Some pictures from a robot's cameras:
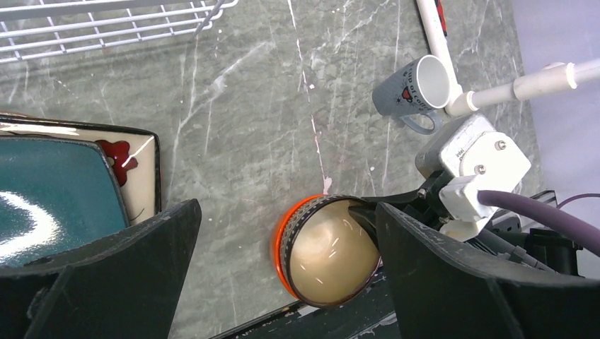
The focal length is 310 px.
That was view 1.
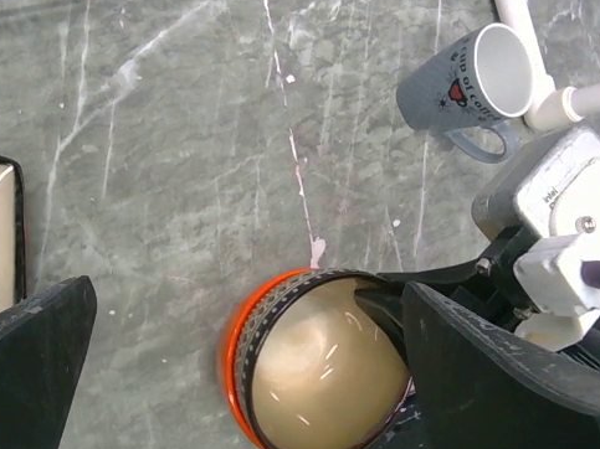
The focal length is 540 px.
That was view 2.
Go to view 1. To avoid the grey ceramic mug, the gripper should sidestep left.
